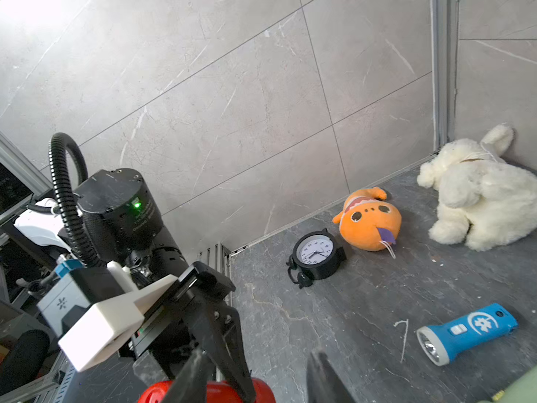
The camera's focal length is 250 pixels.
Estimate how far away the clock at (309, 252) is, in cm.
57.6
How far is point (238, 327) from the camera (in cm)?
24.0
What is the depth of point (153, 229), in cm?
25.3
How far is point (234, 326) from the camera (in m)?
0.24
